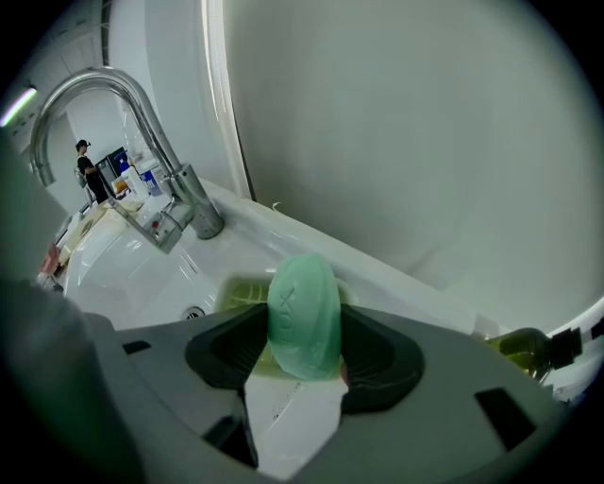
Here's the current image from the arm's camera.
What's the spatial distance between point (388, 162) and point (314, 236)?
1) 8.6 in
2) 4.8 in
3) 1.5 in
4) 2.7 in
1) 8.6 in
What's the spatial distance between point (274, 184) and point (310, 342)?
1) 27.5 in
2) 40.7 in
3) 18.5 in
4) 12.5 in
3) 18.5 in
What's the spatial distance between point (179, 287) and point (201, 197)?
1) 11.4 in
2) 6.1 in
2) 6.1 in
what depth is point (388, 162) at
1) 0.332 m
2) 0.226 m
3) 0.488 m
2) 0.226 m
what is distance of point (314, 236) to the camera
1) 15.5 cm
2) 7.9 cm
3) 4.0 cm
1) 15.5 cm
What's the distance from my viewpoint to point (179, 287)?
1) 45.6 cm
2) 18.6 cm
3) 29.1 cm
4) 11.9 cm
2) 18.6 cm
